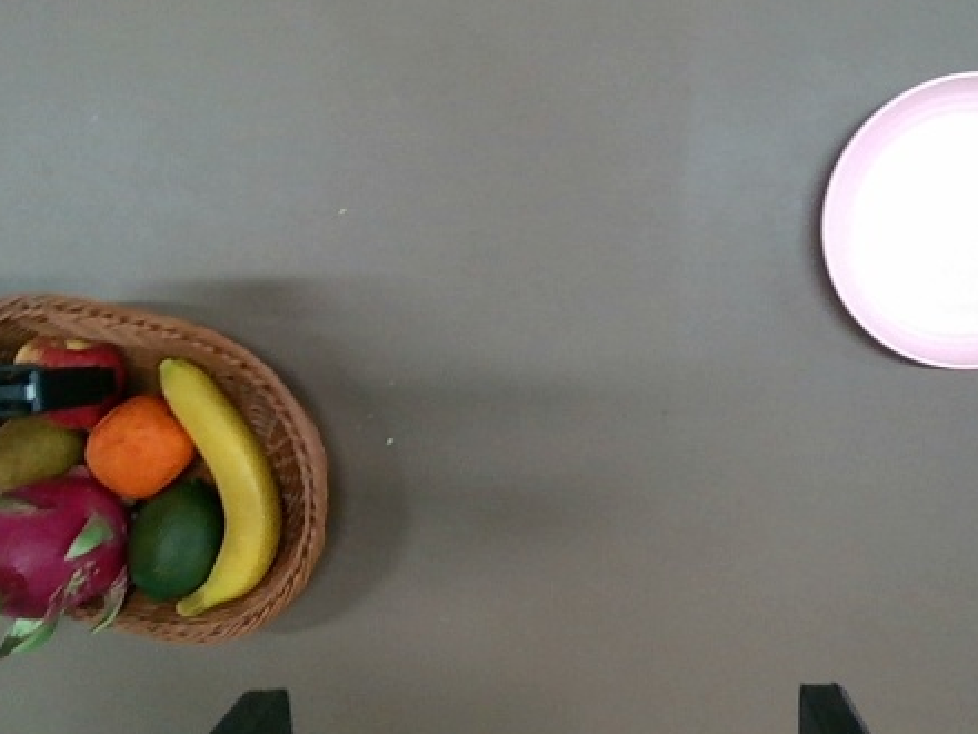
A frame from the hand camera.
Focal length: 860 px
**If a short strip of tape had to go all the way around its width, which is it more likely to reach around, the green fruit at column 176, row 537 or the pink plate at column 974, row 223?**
The green fruit.

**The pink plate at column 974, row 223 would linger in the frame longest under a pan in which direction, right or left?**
Right.

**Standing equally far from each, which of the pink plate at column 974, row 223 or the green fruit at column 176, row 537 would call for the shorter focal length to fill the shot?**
The pink plate.

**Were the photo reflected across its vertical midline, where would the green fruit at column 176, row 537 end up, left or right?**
Right.

